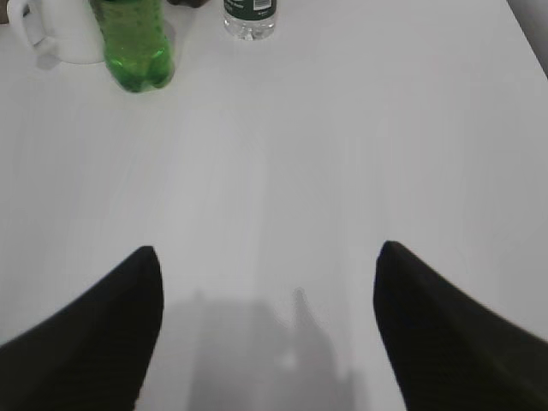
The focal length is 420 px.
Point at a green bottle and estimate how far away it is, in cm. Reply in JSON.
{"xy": [138, 53], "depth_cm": 36.3}
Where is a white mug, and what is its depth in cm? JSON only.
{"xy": [73, 38], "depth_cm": 38.8}
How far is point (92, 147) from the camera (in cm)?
36.7
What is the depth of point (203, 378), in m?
0.27
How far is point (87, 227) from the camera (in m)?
0.33
